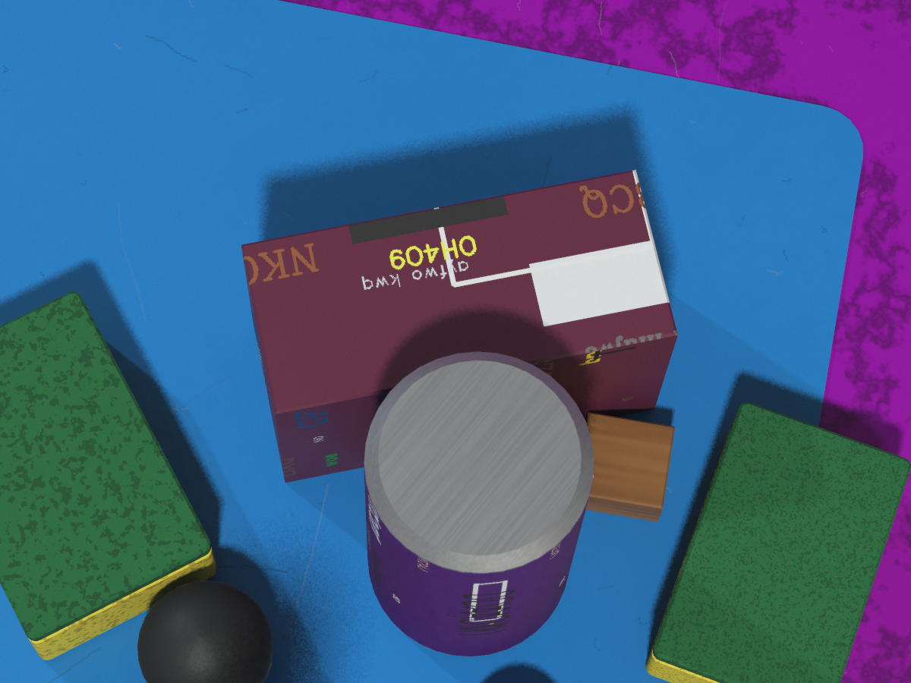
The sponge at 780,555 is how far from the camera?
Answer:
830 mm
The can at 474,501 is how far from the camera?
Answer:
739 mm
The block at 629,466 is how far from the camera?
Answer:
852 mm
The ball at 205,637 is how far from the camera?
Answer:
805 mm
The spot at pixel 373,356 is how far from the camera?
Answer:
798 mm
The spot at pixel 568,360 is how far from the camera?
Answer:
804 mm
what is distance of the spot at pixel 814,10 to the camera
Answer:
928 mm
